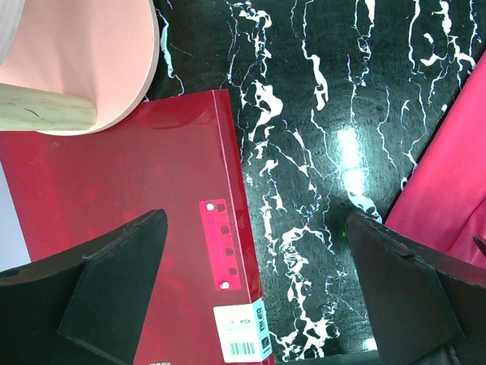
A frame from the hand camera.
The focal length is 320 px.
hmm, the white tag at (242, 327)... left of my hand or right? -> Left
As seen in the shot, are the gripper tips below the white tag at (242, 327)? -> No
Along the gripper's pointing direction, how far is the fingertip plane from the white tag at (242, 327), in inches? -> 0.7in
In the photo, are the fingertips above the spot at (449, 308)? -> Yes
